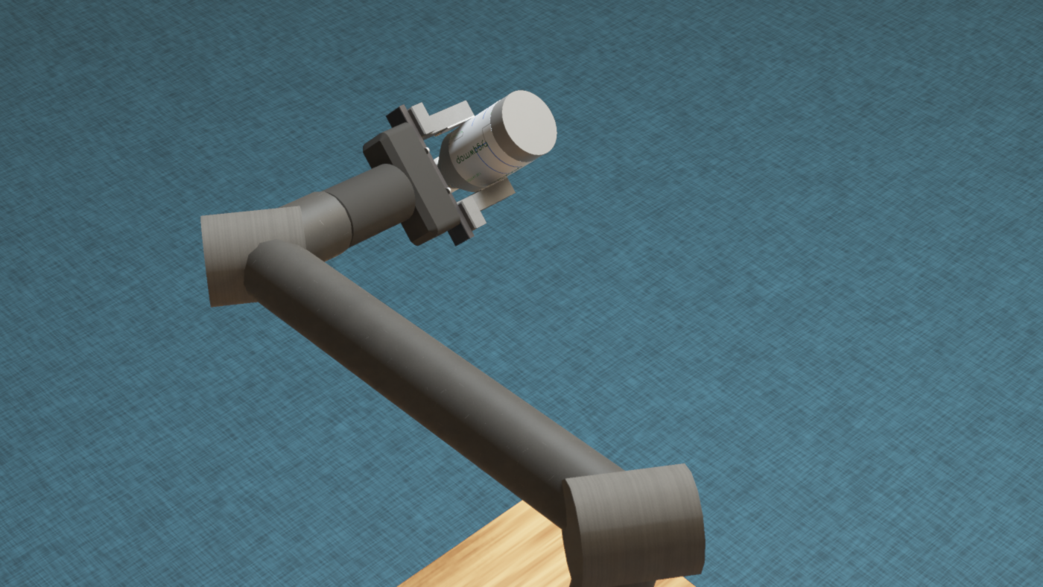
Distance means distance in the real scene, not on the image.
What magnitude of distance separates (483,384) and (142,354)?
5.414ft

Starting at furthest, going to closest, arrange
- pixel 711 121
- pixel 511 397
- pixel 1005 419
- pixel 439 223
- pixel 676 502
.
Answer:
pixel 711 121, pixel 1005 419, pixel 439 223, pixel 511 397, pixel 676 502

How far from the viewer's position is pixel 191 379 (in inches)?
101.09

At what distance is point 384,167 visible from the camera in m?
1.289

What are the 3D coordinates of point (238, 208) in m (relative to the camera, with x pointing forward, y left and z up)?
(2.875, 0.460, 0.139)

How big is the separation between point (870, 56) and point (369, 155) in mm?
2109

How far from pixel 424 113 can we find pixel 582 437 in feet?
4.004

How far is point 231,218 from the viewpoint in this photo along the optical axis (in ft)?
3.910

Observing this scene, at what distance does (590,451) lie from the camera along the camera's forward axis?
39.21 inches

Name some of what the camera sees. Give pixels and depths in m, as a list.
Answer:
- bottle (497, 142): 1.328 m

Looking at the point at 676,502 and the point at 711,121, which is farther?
the point at 711,121

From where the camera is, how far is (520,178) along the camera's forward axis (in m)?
2.950

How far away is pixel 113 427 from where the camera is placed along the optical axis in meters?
2.491

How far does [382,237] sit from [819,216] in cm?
71.1

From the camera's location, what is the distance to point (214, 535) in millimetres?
2342

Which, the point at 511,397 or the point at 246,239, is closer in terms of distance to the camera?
the point at 511,397

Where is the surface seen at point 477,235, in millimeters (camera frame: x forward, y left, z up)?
(2833, 70, 94)

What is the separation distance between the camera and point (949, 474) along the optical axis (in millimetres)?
2449
